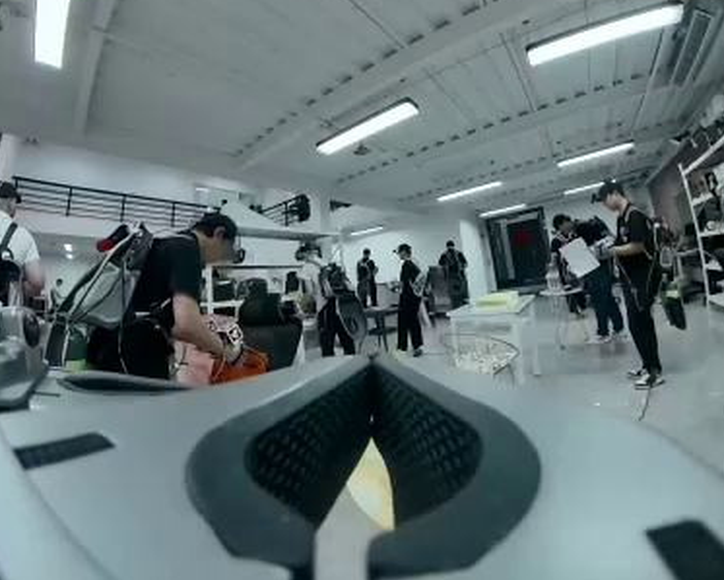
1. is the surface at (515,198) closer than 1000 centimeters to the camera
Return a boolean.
true
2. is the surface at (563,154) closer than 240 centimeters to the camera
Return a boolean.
false
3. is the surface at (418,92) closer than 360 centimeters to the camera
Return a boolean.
true
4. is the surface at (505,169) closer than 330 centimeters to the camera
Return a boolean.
false
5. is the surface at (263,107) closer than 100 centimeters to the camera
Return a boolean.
false
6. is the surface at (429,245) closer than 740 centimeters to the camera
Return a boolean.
true
